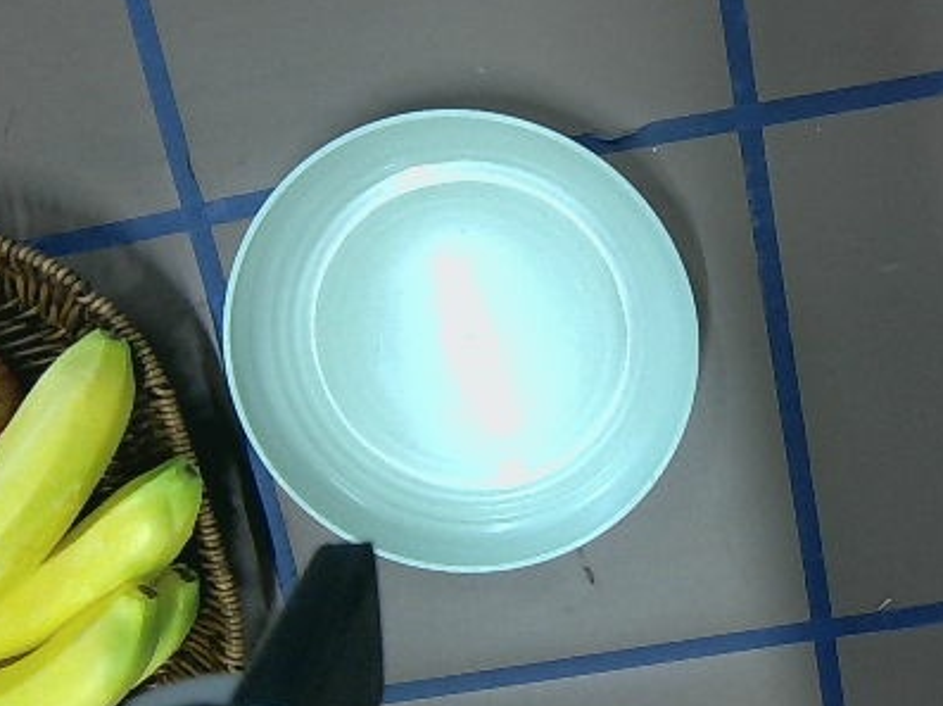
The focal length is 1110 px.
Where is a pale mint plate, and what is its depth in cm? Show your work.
Position in the image: (461, 317)
Opposite edges: (224, 339), (697, 339)
Size in pixels = 697 - 224 = 473 px
Physical size: about 19.5 cm
Distance from the camera = focal length * physical size / size in pixels = 1110 * 19.5 / 473 = 45.8 cm
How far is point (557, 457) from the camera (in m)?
0.483
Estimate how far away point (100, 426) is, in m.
0.428
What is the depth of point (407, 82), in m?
0.457
